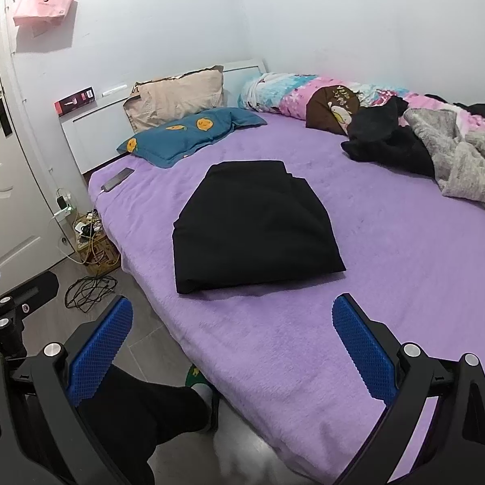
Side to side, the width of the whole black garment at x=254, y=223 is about 31.5 cm.
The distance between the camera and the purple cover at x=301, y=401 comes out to 26.8 cm.
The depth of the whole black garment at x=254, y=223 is 45.4 cm.
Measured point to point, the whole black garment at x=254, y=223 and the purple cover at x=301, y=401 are 30.9 cm apart.
